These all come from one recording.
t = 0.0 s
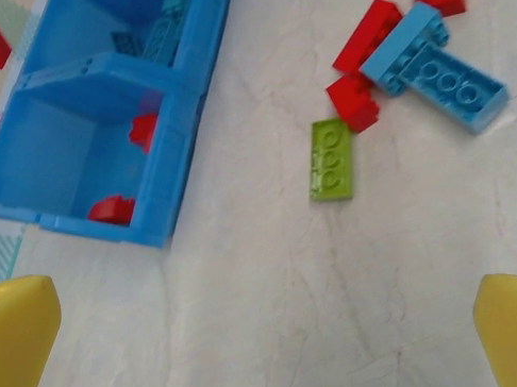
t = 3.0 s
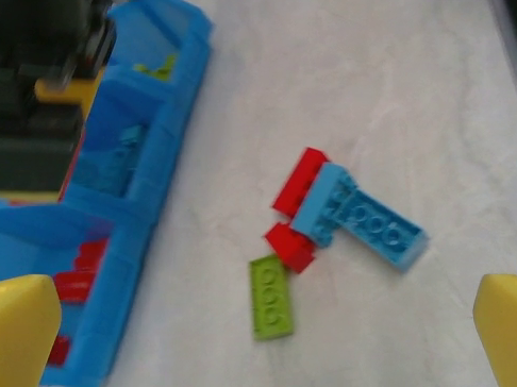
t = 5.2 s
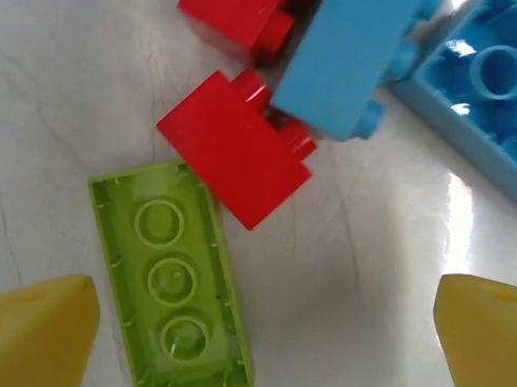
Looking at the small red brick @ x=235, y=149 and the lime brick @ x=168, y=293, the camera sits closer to the small red brick.
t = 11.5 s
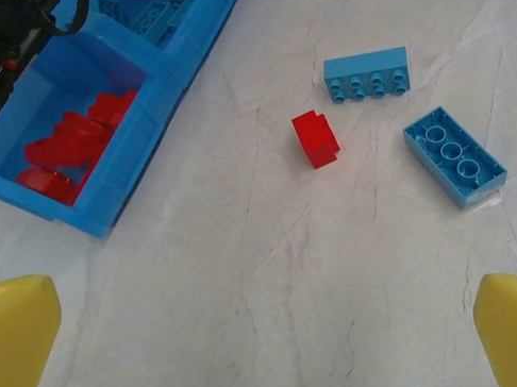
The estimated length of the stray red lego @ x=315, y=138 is 1.7 inches.
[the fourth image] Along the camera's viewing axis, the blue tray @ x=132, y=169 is 14.2 inches out.
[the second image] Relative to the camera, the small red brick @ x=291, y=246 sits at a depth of 12.9 inches.
